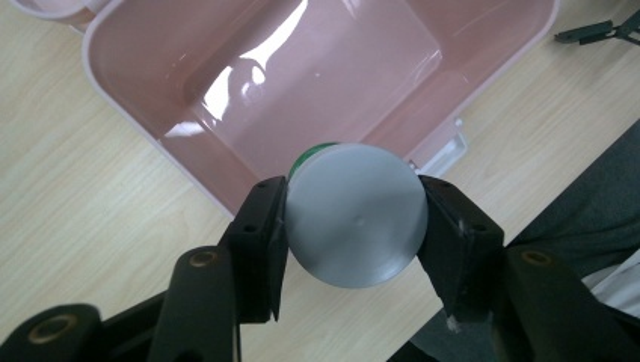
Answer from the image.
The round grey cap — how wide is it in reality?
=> 40 mm
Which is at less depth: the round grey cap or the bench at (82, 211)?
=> the round grey cap
